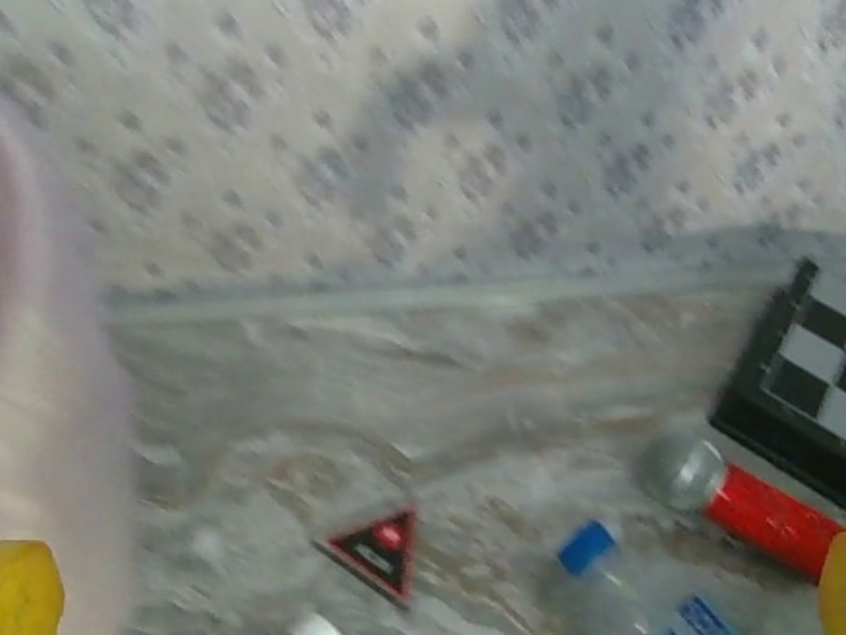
If a bug swapped left and right in a detector, which object would it wrongly call the right one, the red-and-black triangle or the blue cap near x=591, y=541?
(A) the red-and-black triangle
(B) the blue cap
=> A
Interpolating halfway from the blue cap near x=591, y=541 toward the red-and-black triangle, is the new point to the right or left of where you started?
(A) right
(B) left
=> B
